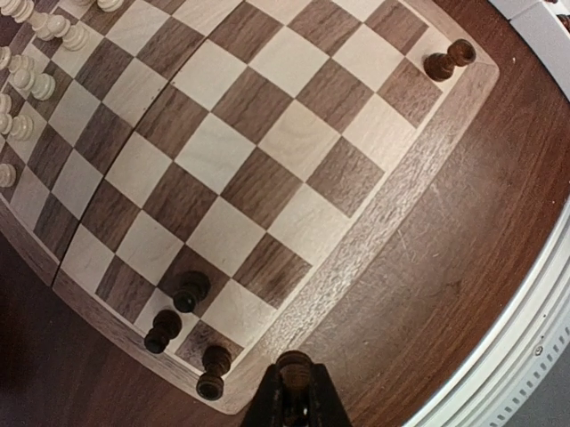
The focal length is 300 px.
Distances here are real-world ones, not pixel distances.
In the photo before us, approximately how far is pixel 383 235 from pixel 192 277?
0.331 feet

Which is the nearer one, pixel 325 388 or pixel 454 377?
pixel 325 388

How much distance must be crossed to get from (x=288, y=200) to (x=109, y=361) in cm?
18.0

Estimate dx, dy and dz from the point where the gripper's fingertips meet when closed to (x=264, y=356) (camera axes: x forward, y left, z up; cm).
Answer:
(6.5, 1.7, -2.3)

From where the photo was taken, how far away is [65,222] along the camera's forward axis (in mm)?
140

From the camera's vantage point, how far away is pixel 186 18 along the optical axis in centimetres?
13.1

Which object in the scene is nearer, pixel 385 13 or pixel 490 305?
pixel 385 13

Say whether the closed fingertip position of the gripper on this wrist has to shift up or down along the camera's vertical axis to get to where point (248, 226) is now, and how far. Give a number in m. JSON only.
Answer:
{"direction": "up", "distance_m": 0.051}

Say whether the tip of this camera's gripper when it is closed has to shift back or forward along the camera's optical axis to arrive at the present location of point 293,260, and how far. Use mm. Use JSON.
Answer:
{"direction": "forward", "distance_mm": 59}

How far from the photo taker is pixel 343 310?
0.18 meters

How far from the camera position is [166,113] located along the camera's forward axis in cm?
13.7

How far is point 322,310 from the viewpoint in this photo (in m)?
0.16

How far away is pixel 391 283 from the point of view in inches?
7.20

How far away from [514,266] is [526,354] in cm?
9.8

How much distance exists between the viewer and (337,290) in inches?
6.17

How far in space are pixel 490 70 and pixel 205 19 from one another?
0.568ft

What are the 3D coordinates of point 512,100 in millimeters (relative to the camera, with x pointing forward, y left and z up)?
(173, -167, 92)

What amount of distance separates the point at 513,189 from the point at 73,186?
29.2 centimetres

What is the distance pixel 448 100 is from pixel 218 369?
195 millimetres

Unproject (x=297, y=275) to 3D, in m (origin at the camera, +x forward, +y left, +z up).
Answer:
(0.153, -0.002, -0.027)

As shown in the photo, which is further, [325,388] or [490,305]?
[490,305]

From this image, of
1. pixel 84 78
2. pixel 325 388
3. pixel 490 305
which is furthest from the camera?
pixel 490 305

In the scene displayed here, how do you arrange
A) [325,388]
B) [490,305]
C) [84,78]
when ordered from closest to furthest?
[325,388]
[84,78]
[490,305]

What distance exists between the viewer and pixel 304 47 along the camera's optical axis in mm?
138

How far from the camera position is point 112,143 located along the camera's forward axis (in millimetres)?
137

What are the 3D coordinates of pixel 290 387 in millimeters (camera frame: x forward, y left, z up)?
(86, 1, -53)

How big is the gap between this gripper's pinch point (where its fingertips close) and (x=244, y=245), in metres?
0.07
